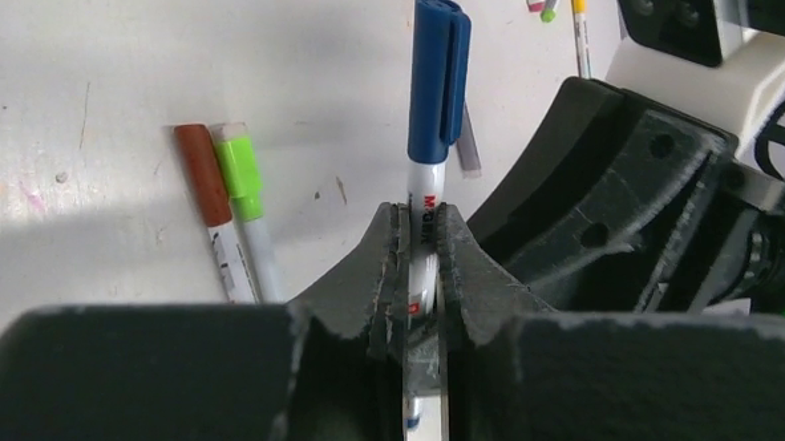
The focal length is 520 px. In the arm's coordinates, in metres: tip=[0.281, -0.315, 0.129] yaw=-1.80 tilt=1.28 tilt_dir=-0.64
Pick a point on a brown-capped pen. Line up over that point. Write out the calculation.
Brown-capped pen: pixel (203, 172)
Going straight down, the gripper lands at: (227, 227)
Gap right in the picture ≈ -0.013 m
Gap up in the picture ≈ 0.021 m
Picture right, in the arm's axes = (cos(yaw), sin(yaw)) = (cos(-1.80), sin(-1.80)) = (-0.227, -0.974)
Picture up, in the arm's axes = (-sin(yaw), cos(yaw)) = (0.974, -0.227)
Move = gap right × picture right + gap up × picture up = -0.013 × (-0.227, -0.974) + 0.021 × (0.974, -0.227) = (0.023, 0.008) m
Goal = tip + move = (0.281, -0.315) + (0.023, 0.008) = (0.304, -0.307) m
Distance to move = √(0.023² + 0.008²) = 0.024 m
Lined up before moving (within 0.02 m)? 0.024 ≥ 0.02, so no
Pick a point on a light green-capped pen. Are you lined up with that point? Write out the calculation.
Light green-capped pen: pixel (241, 170)
Going straight down, the gripper lands at: (227, 227)
Gap right in the picture ≈ 0.002 m
Gap up in the picture ≈ 0.023 m
Picture right, in the arm's axes = (cos(yaw), sin(yaw)) = (cos(-1.80), sin(-1.80)) = (-0.227, -0.974)
Picture up, in the arm's axes = (-sin(yaw), cos(yaw)) = (0.974, -0.227)
Move = gap right × picture right + gap up × picture up = 0.002 × (-0.227, -0.974) + 0.023 × (0.974, -0.227) = (0.022, -0.007) m
Goal = tip + move = (0.281, -0.315) + (0.022, -0.007) = (0.303, -0.322) m
Distance to move = √(0.022² + (-0.007)²) = 0.023 m
Lined up (within 0.02 m)? 0.023 ≥ 0.02, so no
